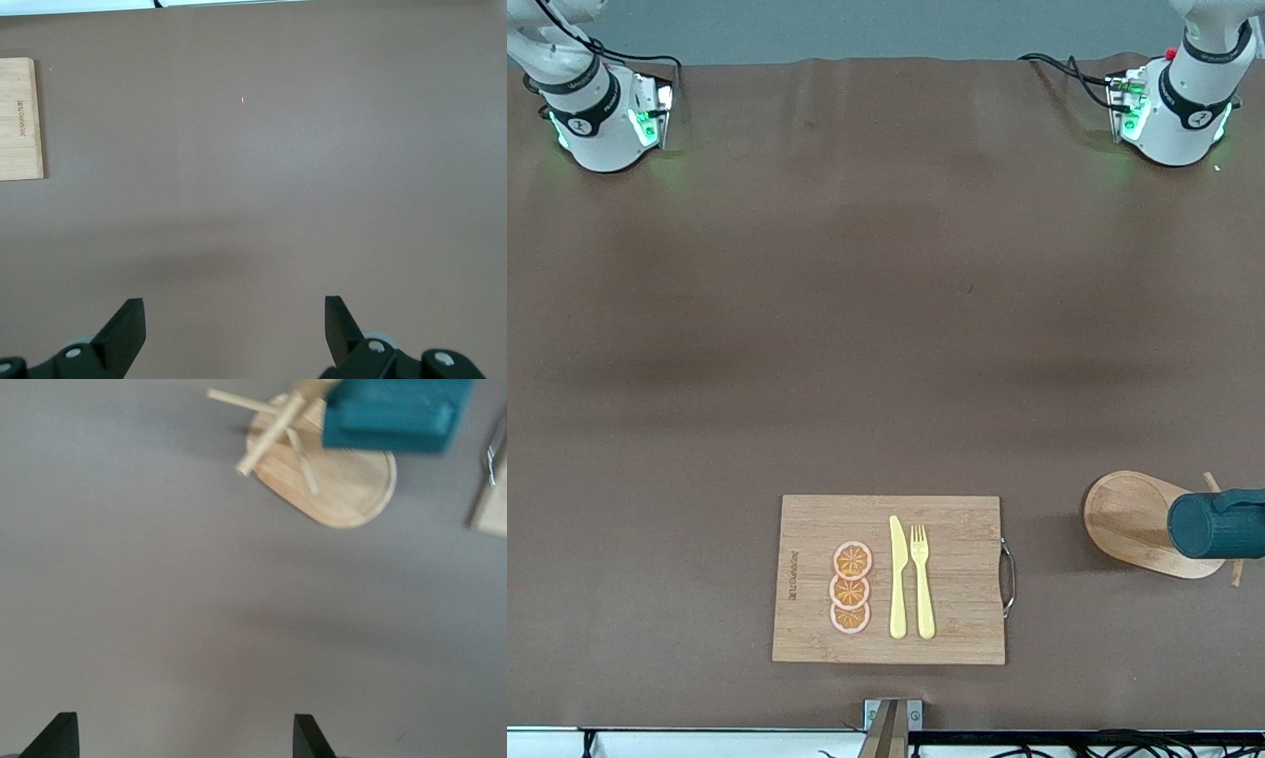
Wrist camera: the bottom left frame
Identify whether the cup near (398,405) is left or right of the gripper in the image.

right

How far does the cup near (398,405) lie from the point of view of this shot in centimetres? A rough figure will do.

26

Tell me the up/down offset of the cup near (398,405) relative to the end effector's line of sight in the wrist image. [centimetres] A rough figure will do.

up 19

